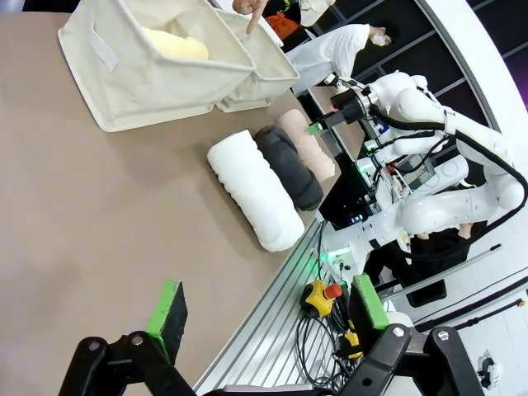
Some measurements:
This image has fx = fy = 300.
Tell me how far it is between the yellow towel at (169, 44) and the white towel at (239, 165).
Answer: 9.5 inches
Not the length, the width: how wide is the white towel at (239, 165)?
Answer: 3.1 inches
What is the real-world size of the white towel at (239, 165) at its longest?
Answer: 8.2 inches
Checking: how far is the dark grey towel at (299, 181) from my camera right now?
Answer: 25.0 inches
